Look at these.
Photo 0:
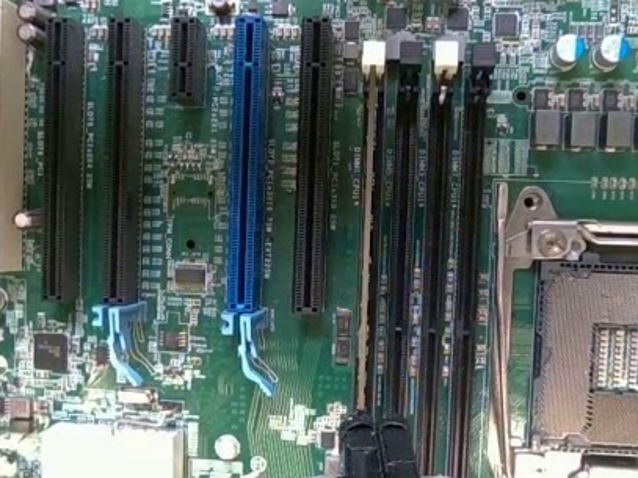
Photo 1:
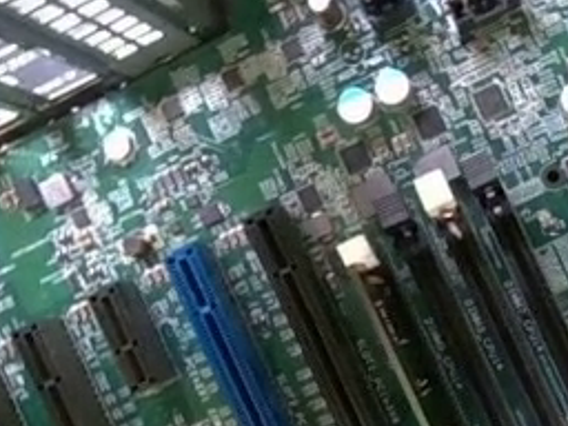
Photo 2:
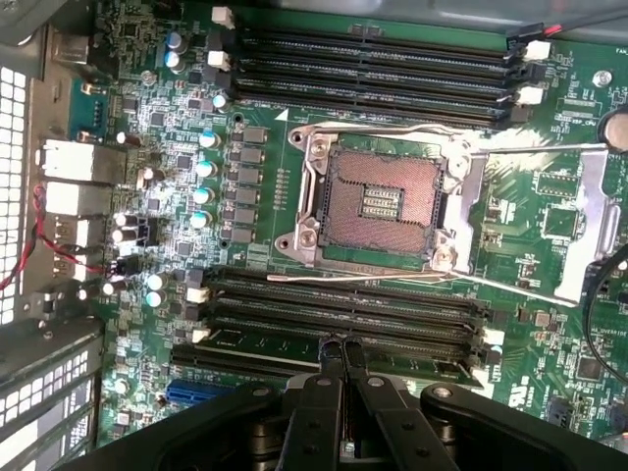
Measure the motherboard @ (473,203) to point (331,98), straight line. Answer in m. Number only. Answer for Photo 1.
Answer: 0.041
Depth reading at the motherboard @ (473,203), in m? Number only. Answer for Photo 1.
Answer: 0.195
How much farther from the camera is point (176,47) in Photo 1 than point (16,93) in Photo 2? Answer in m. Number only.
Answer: 0.050
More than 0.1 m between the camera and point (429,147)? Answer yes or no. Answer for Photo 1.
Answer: yes
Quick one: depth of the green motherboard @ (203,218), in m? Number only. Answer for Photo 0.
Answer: 0.200
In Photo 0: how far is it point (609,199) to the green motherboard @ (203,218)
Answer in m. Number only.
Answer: 0.126
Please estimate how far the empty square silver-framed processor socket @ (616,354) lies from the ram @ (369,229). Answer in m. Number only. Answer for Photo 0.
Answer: 0.085
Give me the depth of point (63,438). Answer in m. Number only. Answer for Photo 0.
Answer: 0.195
